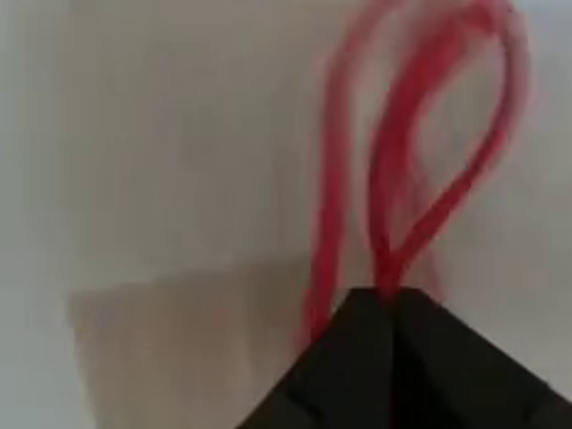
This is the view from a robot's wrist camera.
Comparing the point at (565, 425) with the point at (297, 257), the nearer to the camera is the point at (565, 425).
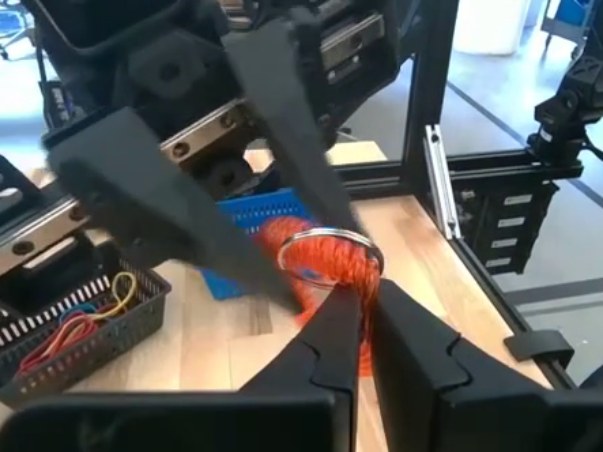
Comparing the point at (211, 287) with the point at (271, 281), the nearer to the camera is the point at (271, 281).
